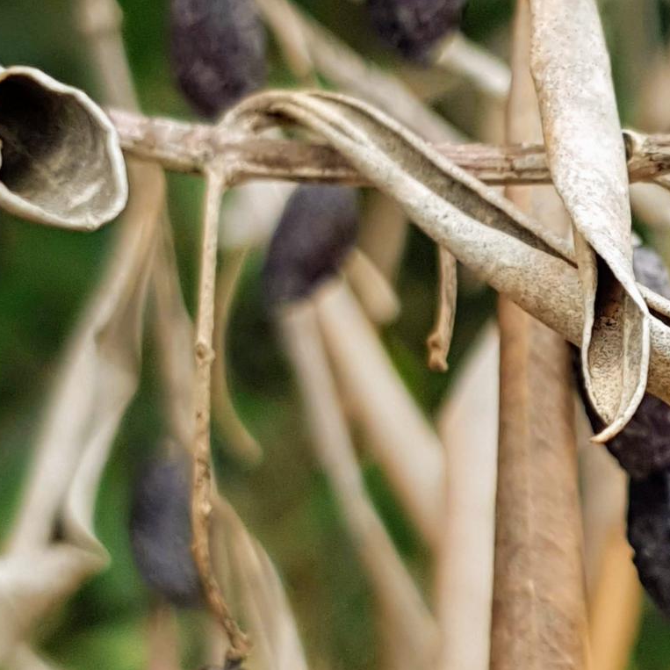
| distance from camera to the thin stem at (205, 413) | 14.9cm |
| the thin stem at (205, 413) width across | 0.1cm |
